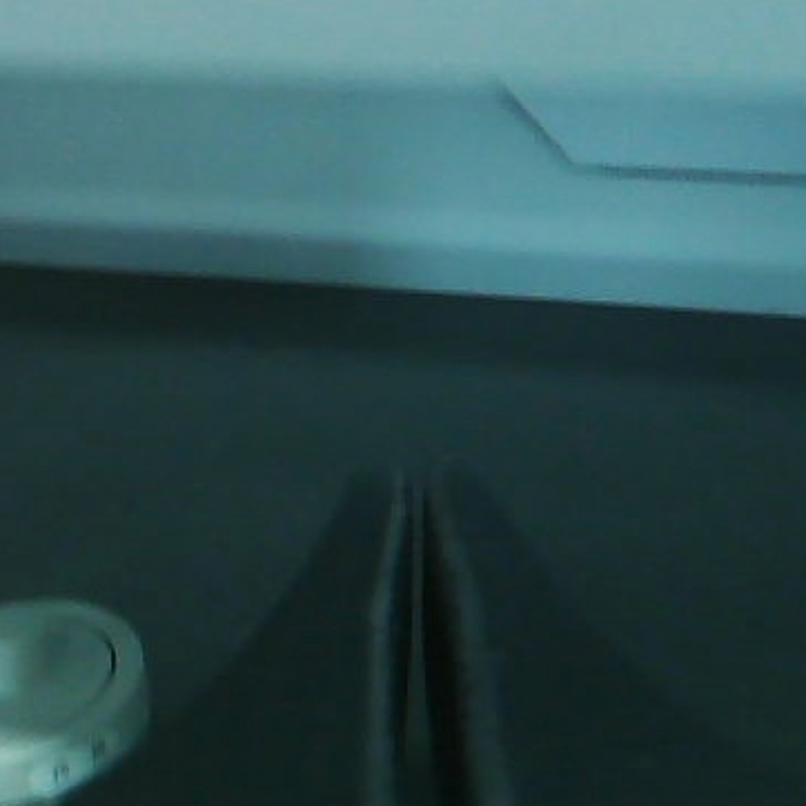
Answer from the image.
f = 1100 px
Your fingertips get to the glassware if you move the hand 12.0 cm to the left, 18.2 cm down and 17.3 cm forward.
